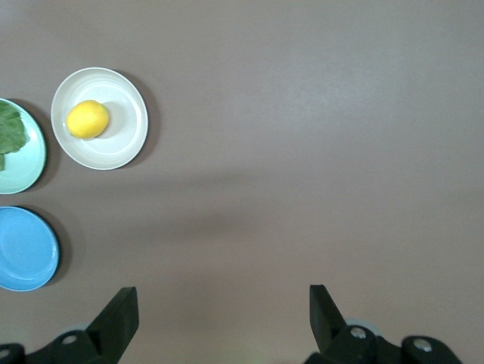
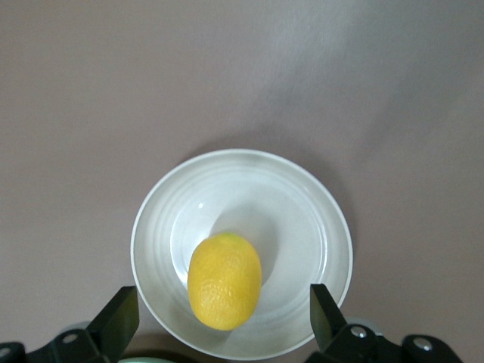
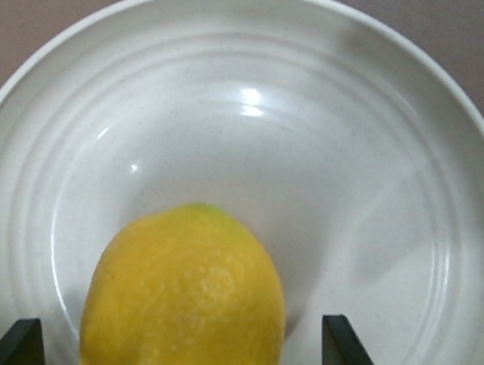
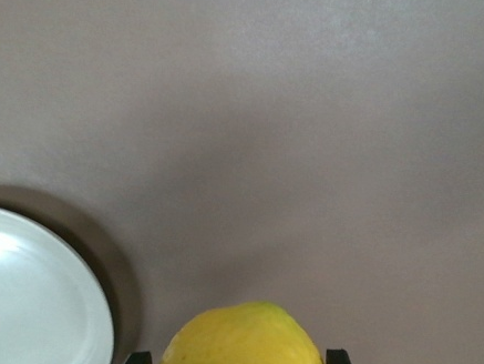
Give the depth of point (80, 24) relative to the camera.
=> roughly 12 inches
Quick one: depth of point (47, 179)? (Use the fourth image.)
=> roughly 13 inches
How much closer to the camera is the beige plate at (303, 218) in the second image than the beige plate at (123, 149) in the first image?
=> 13 inches
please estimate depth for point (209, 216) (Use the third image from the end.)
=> roughly 11 inches
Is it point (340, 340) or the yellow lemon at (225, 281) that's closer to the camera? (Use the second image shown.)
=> point (340, 340)
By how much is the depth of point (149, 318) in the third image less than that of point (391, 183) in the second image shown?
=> 5 inches
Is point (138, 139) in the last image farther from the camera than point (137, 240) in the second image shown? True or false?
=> true
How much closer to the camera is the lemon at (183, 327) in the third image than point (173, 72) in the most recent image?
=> 7 inches
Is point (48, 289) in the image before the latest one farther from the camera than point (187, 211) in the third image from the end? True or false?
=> false
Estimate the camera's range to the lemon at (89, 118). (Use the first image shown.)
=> roughly 21 inches
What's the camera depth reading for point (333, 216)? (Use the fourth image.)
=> roughly 13 inches
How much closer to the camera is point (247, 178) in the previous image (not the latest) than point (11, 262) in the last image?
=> 6 inches
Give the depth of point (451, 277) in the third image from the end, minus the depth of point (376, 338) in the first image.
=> 7 inches
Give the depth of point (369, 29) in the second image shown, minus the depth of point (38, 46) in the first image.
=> -13 inches
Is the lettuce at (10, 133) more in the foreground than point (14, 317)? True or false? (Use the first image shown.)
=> true
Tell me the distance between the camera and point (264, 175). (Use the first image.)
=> roughly 23 inches
